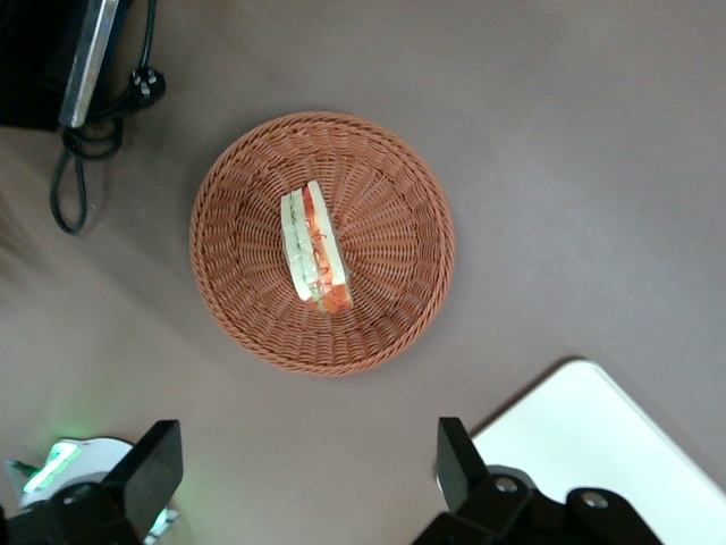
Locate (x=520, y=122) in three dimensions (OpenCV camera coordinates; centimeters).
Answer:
(17.1, -17.4, 48.7)

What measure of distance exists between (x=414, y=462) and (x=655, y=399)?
0.320 m

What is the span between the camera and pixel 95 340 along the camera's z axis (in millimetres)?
592

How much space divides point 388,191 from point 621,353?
1.153ft

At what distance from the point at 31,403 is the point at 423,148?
0.644 metres

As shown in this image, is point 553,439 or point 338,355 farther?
point 553,439

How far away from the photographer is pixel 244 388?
59.4cm

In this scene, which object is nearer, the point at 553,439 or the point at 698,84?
the point at 698,84

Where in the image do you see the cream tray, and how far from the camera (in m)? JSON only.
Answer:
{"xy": [601, 444], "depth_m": 0.572}

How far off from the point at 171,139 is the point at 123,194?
0.096 metres

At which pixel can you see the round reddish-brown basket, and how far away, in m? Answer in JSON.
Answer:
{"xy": [245, 312], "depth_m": 0.528}

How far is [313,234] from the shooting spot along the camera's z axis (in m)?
0.451

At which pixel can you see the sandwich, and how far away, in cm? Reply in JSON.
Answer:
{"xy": [317, 246], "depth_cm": 44.1}

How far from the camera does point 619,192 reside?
49.8 cm

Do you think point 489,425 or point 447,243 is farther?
point 489,425

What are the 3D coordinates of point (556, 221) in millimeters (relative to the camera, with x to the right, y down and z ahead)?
(222, -66, 511)

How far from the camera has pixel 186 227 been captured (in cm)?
54.4

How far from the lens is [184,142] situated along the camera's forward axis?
1.704 ft

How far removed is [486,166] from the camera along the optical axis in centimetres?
50.2

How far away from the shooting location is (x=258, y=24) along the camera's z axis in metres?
0.482
